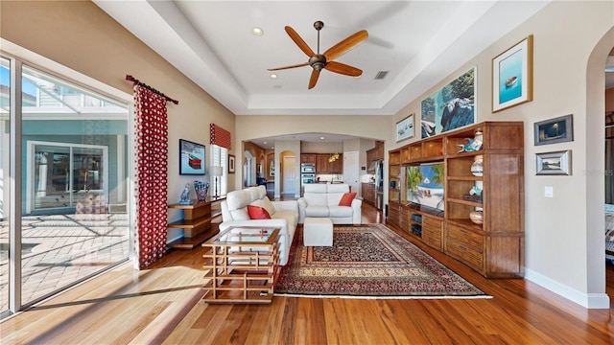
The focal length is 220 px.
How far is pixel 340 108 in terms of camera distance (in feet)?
18.2

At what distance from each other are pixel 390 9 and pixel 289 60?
1787mm

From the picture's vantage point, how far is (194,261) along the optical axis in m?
2.99

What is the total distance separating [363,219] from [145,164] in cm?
459

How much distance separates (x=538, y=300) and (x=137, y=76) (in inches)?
199

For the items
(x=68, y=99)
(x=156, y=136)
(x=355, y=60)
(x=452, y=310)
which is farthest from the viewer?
(x=355, y=60)

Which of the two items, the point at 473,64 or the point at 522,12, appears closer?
the point at 522,12

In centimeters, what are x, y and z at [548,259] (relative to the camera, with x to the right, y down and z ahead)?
(249, 90, 225)

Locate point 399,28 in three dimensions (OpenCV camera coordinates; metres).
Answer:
(1.27, -1.99, 3.00)

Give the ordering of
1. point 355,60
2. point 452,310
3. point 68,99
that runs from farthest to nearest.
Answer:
point 355,60 > point 68,99 > point 452,310

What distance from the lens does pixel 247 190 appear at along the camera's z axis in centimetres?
346

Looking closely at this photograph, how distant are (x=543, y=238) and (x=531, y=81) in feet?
5.54

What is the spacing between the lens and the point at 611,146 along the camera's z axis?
10.0ft

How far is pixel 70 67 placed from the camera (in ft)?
6.68

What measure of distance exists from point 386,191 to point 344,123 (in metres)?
2.22

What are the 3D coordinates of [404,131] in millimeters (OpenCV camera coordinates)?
(2405, -1007, 5375)

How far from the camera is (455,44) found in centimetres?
287

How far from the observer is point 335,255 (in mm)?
3146

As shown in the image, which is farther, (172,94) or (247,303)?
(172,94)

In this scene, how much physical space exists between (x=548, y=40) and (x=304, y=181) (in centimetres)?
891

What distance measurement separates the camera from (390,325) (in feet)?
5.77

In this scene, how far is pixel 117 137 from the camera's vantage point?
9.29 ft

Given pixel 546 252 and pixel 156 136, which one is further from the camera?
pixel 156 136
